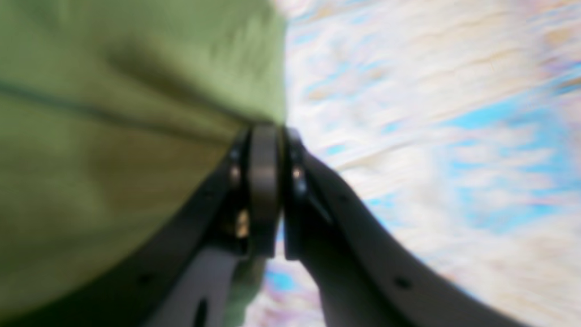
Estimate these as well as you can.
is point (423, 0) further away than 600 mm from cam No.
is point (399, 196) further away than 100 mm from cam Yes.
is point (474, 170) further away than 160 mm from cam Yes.
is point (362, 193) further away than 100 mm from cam Yes.
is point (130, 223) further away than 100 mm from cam Yes.
